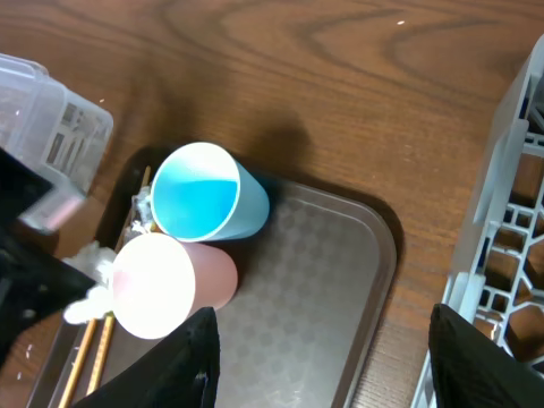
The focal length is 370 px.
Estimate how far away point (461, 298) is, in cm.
20.9
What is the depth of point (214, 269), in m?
0.30
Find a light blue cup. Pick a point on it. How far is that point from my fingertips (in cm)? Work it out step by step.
Where the fingertips would meet: pixel (326, 337), depth: about 9.5 cm
Light blue cup: pixel (211, 205), depth: about 33.0 cm
Forward = object depth - fingertip depth = 33.0 - 9.5 = 23.5 cm
Right of the fingertips: about -10.4 cm
Down from the fingertips: about -3.2 cm
Straight-line distance = sqrt(forward^2 + right^2 + down^2) = sqrt(23.5^2 + (-10.4)^2 + (-3.2)^2) = 25.9 cm
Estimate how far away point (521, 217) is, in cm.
28.6
